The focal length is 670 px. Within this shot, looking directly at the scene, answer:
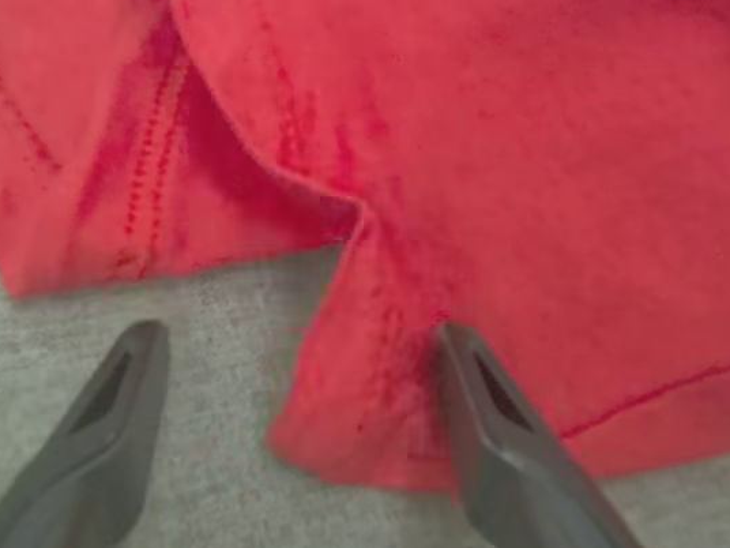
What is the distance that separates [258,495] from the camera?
0.301 feet

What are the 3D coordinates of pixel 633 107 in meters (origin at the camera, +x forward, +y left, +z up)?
(0.120, -0.045, 0.028)

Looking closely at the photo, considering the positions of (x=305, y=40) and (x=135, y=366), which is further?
(x=305, y=40)

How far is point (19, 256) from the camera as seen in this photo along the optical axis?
0.324ft

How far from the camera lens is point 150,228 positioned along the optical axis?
0.345ft

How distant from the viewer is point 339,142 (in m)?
0.11

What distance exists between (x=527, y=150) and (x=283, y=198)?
41mm

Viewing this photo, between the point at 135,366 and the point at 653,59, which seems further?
the point at 653,59

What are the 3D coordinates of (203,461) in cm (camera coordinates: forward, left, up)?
(9.2, 2.3, -2.7)

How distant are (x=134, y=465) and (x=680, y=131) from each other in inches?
4.07

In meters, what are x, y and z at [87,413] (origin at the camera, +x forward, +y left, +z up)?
(0.081, 0.036, -0.018)

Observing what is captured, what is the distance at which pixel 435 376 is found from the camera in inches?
4.11

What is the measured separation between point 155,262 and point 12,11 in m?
0.07

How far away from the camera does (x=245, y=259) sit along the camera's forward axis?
0.369ft

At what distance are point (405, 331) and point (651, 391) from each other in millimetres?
41

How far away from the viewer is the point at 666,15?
0.12 m

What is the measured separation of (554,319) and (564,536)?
46 millimetres

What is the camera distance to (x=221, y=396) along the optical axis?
9.8cm

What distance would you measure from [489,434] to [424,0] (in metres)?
0.07

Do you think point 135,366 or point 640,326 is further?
point 640,326

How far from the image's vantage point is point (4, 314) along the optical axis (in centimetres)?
9.6
